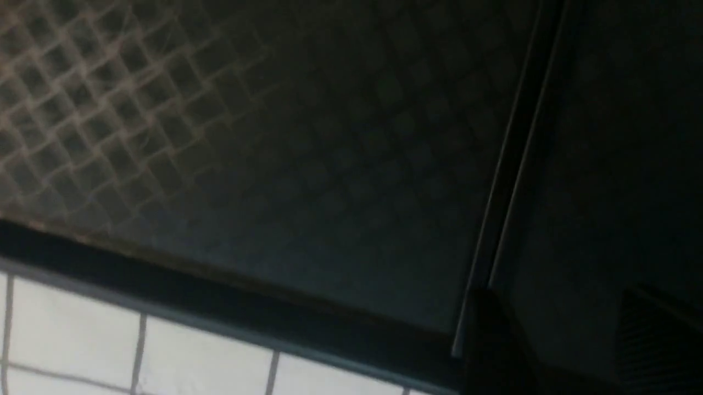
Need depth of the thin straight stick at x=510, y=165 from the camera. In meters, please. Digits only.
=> 0.155
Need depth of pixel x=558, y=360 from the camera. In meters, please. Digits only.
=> 0.177
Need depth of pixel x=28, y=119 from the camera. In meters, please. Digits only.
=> 0.159
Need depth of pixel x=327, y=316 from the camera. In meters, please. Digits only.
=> 0.175
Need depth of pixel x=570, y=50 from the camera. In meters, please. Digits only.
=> 0.144
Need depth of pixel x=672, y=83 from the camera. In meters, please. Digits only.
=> 0.145
